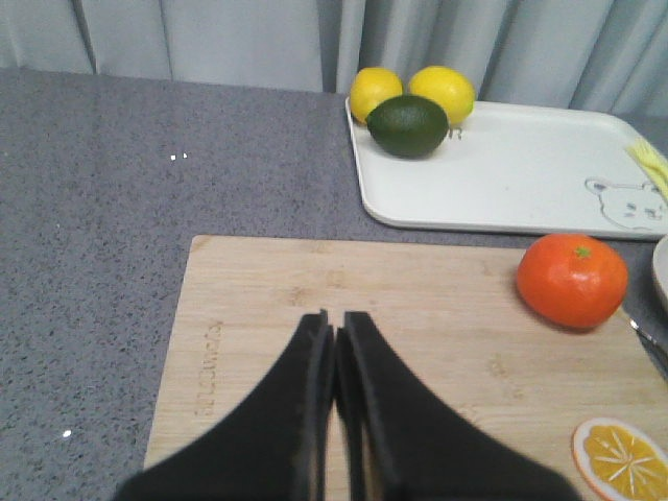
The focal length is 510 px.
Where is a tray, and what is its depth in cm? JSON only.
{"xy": [525, 169], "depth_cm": 57.2}
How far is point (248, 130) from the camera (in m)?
0.567
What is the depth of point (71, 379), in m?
0.310
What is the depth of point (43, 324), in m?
0.338
